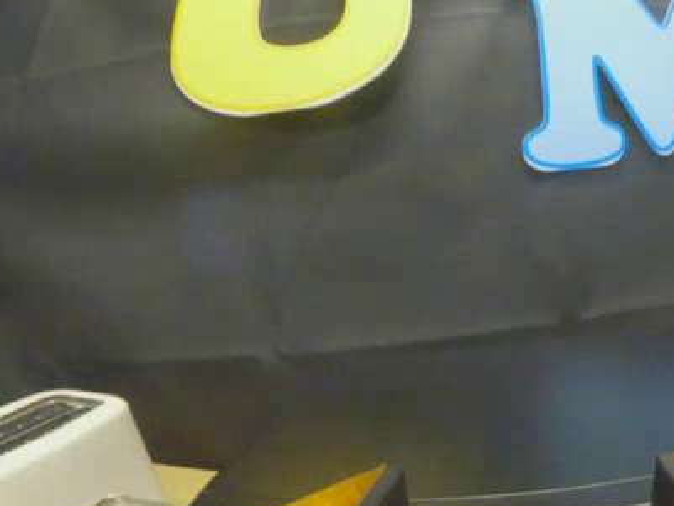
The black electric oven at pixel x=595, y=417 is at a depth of 240 millimeters.
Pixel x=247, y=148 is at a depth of 601 millimeters.
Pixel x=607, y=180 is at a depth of 512 millimeters.
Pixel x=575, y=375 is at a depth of 308 millimeters.
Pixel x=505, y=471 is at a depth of 209 millimeters.
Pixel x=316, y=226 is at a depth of 588 millimeters.
